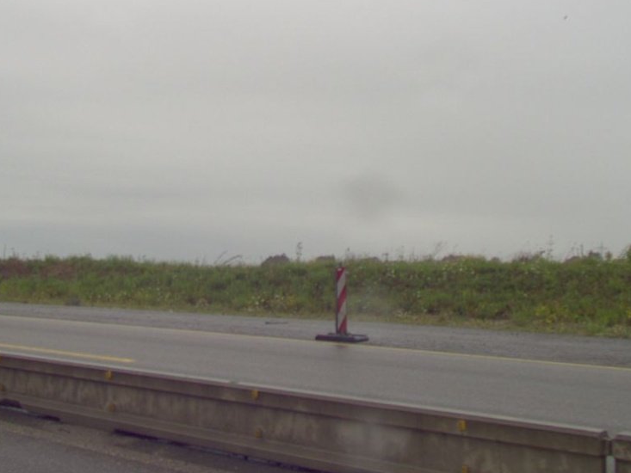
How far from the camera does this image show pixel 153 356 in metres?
11.9

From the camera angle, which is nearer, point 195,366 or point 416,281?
point 195,366

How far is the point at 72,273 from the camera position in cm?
3139

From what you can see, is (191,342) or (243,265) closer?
(191,342)

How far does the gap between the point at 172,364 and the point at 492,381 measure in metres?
3.96

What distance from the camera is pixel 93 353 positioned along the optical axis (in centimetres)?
1225

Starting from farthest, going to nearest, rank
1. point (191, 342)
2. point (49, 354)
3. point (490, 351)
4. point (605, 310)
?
point (605, 310)
point (191, 342)
point (490, 351)
point (49, 354)

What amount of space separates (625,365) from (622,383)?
205cm

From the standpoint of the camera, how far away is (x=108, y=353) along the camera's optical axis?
12.4 meters

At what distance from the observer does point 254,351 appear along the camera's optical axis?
12565 mm

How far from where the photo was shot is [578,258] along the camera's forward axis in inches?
948

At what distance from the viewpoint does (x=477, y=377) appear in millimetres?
10360

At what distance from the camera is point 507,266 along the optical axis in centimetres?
2287

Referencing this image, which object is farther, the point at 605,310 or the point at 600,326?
the point at 605,310

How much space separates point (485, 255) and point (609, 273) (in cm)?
548

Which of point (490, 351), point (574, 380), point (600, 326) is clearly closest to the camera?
point (574, 380)

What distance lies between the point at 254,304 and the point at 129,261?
897 cm

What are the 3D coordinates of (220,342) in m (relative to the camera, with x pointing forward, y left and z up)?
(13.81, 1.54, -1.68)

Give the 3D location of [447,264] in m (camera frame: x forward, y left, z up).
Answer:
(27.49, -4.01, -0.84)

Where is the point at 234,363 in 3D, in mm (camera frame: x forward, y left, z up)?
(11361, 1090, -1635)

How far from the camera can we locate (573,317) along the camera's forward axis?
64.7 feet

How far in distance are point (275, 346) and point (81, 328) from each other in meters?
4.62

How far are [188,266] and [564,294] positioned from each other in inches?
519
